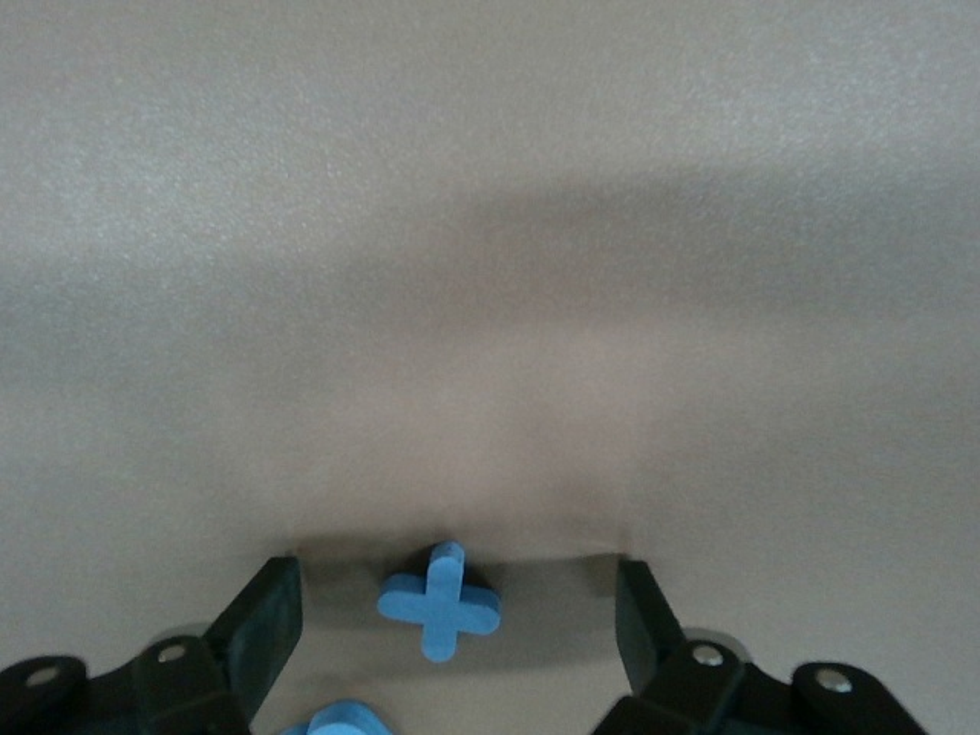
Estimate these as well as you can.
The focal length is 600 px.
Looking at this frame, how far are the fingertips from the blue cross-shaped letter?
Looks like 22 millimetres.

